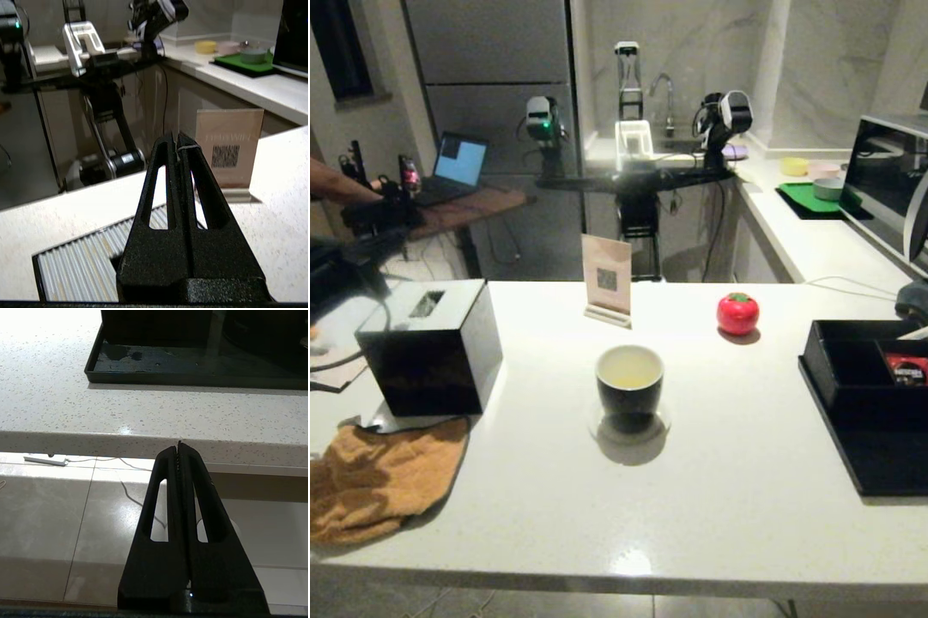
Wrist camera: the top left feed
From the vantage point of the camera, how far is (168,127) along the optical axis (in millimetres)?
1734

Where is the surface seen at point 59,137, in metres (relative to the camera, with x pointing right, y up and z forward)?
(-0.602, 0.100, 1.763)

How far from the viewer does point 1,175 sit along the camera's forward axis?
5.517ft

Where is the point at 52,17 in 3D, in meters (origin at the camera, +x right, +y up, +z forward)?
(-0.667, 0.900, 1.824)

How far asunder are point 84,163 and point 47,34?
921 mm

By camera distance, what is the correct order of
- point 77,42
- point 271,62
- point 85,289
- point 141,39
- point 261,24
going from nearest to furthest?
point 85,289 < point 271,62 < point 77,42 < point 141,39 < point 261,24

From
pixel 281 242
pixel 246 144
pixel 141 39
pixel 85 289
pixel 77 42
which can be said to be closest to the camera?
pixel 85 289

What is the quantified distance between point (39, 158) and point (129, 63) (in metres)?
0.873

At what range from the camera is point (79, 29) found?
4.281ft

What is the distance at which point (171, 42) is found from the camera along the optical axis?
172.9cm

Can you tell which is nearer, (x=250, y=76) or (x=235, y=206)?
(x=235, y=206)

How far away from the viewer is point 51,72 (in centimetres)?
152.9

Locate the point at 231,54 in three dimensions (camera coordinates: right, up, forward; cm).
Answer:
(36.6, 47.3, 133.2)

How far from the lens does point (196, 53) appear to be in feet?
4.958

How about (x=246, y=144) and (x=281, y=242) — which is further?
(x=246, y=144)

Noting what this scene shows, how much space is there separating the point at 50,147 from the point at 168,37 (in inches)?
39.90

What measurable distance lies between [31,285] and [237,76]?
1042 mm

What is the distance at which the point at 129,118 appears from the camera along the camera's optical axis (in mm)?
1909

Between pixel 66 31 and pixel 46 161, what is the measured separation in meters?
0.831

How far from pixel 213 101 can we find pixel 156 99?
0.608 meters

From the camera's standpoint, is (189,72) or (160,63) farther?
(160,63)

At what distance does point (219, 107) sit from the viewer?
3.945ft

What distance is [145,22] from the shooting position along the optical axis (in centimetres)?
136.7
